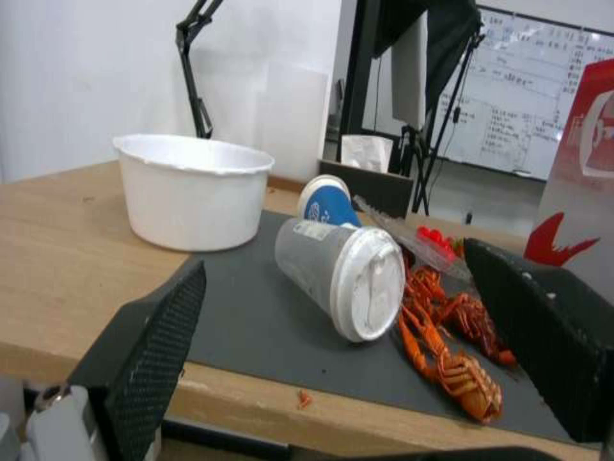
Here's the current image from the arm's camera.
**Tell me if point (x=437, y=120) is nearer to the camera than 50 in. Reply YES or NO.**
NO

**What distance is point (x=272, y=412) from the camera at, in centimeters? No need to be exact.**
I'd estimate 23 cm.

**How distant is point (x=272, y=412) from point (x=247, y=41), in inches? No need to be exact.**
Straight line: 30 in.

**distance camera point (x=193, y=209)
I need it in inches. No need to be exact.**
The camera is 16 in from point (x=193, y=209).

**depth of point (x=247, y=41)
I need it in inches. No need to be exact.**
The depth is 32 in.

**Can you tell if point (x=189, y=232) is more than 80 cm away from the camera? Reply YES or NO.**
NO

